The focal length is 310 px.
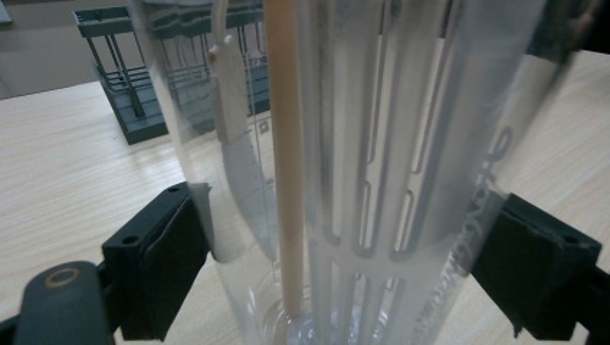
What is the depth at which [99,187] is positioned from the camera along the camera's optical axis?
23.4 centimetres

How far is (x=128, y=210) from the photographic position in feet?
0.697

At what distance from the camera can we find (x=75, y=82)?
1.346 m

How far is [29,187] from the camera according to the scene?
236 mm

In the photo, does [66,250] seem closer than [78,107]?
Yes

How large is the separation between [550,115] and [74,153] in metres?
0.462

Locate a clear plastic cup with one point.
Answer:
[360,144]

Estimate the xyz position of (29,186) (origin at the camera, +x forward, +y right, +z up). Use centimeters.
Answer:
(23.7, -21.1, -1.0)

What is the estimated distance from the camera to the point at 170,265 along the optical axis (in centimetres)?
7.3

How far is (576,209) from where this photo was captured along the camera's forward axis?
206mm

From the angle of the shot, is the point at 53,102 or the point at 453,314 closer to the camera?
the point at 453,314

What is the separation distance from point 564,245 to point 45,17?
5.424ft

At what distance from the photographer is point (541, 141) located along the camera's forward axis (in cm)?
27.6

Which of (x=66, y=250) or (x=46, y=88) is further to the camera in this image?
(x=46, y=88)

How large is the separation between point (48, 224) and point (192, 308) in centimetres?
12.4

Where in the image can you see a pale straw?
(287, 166)

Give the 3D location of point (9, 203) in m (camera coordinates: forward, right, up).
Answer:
(0.221, -0.211, -0.022)

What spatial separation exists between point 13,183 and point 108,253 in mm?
260

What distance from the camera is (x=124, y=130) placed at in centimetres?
28.0
